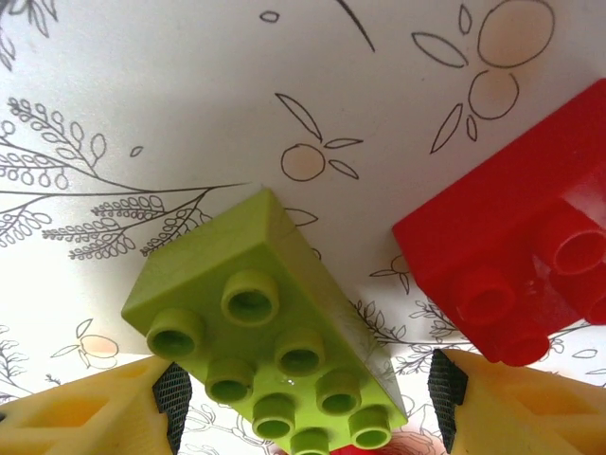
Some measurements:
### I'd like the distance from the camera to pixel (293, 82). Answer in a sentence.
I'd estimate 6.4 centimetres.

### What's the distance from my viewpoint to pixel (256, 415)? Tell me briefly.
About 7.8 centimetres from the camera.

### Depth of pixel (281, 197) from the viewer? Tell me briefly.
Somewhere near 7.6 centimetres.

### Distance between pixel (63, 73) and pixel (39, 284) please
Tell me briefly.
Just about 5.0 centimetres.

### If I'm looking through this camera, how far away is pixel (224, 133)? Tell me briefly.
Roughly 6.8 centimetres.

